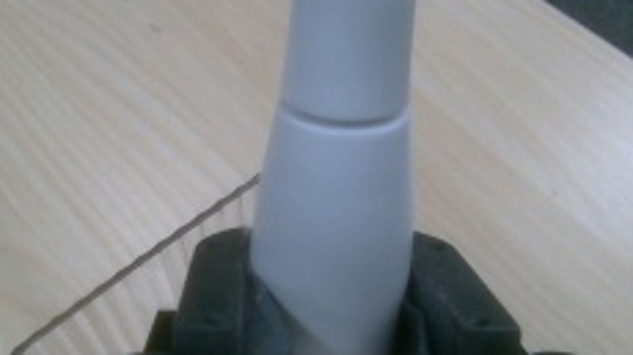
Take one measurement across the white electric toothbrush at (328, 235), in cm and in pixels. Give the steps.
Actual size: about 2.3 cm
Edge pixels: (254, 234), (411, 238)
Size in the image = sqrt((411 - 254)^2 + (238 - 234)^2) = 157 px
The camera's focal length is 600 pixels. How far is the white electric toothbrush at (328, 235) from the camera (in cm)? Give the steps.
Distance = focal length * actual size / size in the image = 600 * 2.3 / 157 = 8.8 cm
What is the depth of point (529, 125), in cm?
31.8
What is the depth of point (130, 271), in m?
0.269
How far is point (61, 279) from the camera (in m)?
0.266
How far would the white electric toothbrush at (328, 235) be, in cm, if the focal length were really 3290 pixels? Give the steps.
Distance = focal length * actual size / size in the image = 3290 * 2.3 / 157 = 48.2 cm
